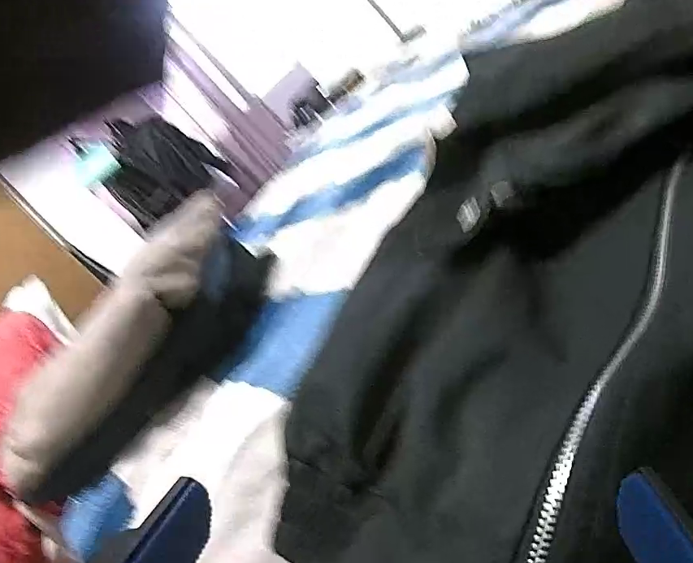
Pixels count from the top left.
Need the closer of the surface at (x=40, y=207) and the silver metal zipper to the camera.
The silver metal zipper.
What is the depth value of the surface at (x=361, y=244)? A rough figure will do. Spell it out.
Five hundred ninety-one millimetres.
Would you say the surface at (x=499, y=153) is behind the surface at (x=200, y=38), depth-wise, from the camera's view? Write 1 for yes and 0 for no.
0
